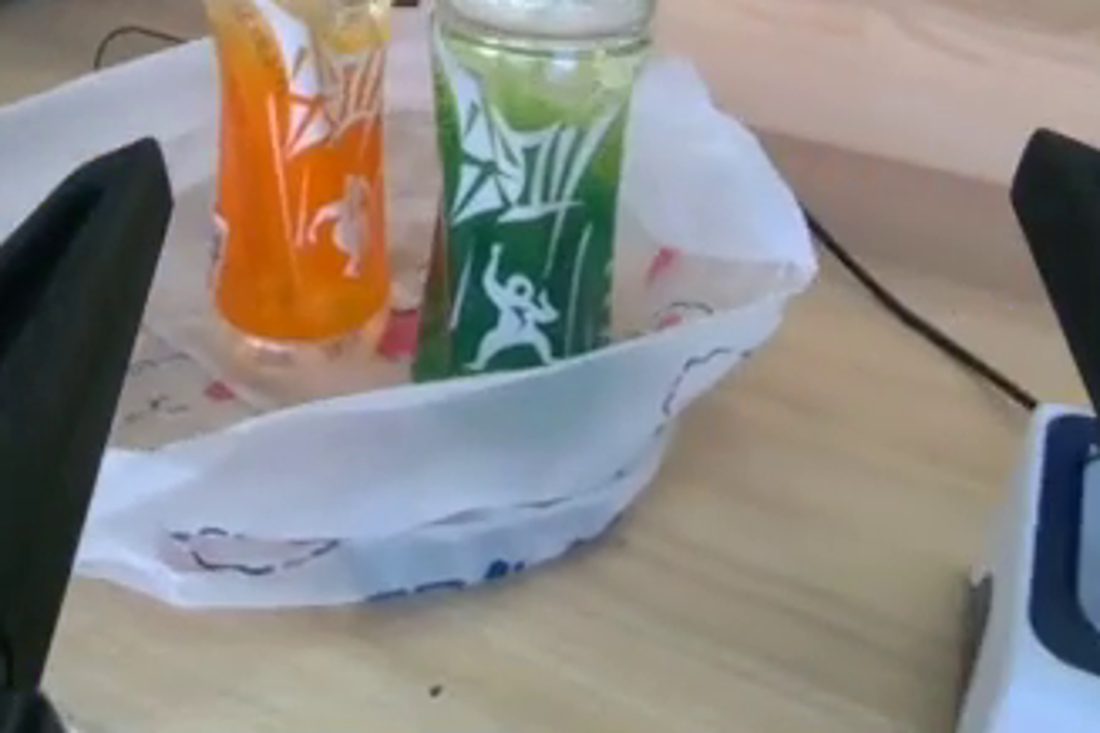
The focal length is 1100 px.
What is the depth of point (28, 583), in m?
0.083
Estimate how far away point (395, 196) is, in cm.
46.7
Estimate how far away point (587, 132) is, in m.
0.320
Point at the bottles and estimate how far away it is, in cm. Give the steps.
Location: (287, 52)
Edges: (213, 30), (388, 30)
Span in pixels = 388 - 213 = 175 px
Real span: about 5.7 cm
Distance = focal length * real span / span in pixels = 1100 * 5.7 / 175 = 35.8 cm
